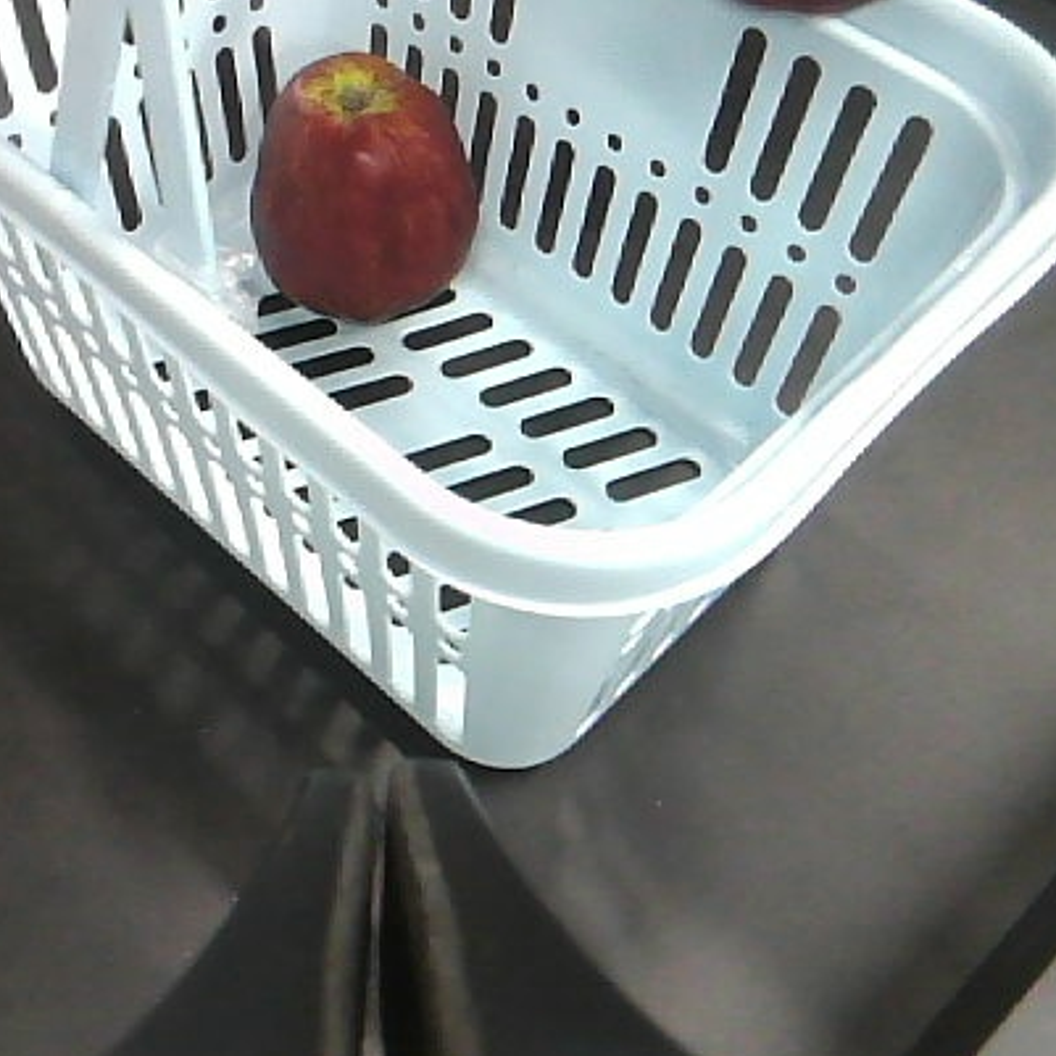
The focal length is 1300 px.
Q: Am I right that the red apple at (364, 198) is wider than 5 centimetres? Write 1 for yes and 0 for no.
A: 1
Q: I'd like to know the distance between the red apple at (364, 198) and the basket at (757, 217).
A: About 11.5 centimetres
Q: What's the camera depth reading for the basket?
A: About 37.0 centimetres
